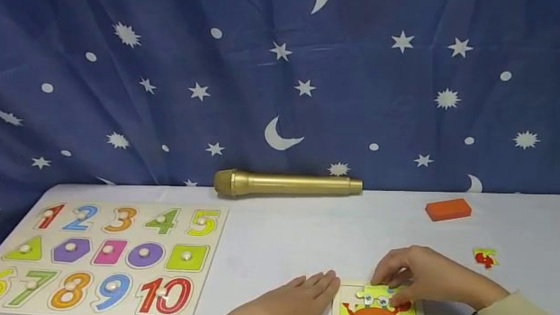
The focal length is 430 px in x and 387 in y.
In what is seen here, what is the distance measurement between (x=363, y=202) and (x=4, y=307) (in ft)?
1.662

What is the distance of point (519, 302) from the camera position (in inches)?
15.09

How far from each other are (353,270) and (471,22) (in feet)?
1.198

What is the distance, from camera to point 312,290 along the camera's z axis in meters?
0.497

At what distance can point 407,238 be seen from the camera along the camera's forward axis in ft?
1.935

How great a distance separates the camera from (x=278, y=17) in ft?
1.735

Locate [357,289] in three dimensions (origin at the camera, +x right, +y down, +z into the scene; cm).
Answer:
(9.9, 18.5, 52.1)

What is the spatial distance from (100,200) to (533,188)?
69.6 cm

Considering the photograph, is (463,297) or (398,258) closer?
(463,297)

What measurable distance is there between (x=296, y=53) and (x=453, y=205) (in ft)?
1.111

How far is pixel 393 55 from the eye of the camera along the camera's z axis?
21.59 inches

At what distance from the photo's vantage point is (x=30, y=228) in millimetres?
644

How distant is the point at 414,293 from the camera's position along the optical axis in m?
0.475

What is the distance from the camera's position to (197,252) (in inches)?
23.05

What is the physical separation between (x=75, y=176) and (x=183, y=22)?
0.373 meters

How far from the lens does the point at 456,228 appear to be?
60.0 centimetres

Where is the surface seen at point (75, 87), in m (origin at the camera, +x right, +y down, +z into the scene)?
(-0.283, -0.105, 0.634)

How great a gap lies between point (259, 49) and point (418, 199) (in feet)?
1.136

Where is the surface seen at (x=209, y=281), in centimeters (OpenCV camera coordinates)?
(-9.0, 17.9, 54.7)
